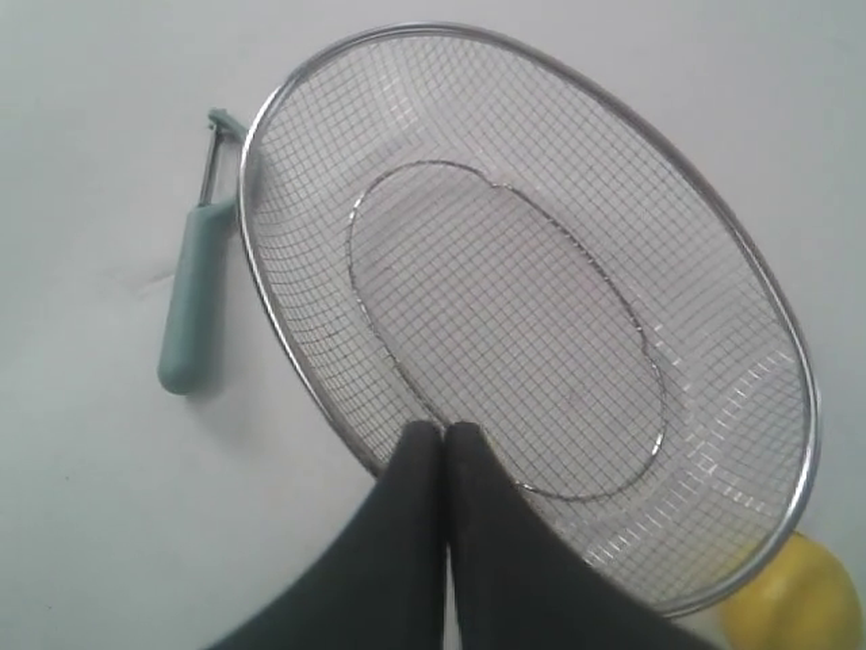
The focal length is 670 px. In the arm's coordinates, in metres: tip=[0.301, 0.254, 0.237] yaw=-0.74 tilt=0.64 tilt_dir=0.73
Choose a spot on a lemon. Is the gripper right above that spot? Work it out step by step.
Lemon: pixel (801, 603)
Spot straight below the gripper: (391, 487)
Gap right in the picture ~ 0.172 m
Gap up in the picture ~ -0.045 m
Picture right, in the arm's axes = (cos(yaw), sin(yaw)) = (cos(-0.74), sin(-0.74)) = (0.738, -0.674)
Picture up, in the arm's axes = (-sin(yaw), cos(yaw)) = (0.674, 0.738)
Move = gap right * picture right + gap up * picture up = 0.172 * (0.738, -0.674) + (-0.045) * (0.674, 0.738) = (0.097, -0.149) m
New position = tip + move = (0.301, 0.254) + (0.097, -0.149) = (0.398, 0.105) m
Distance to move = sqrt(0.097**2 + (-0.149)**2) = 0.178 m
Lined up (within 0.02 m)? 0.178 >= 0.02, so no
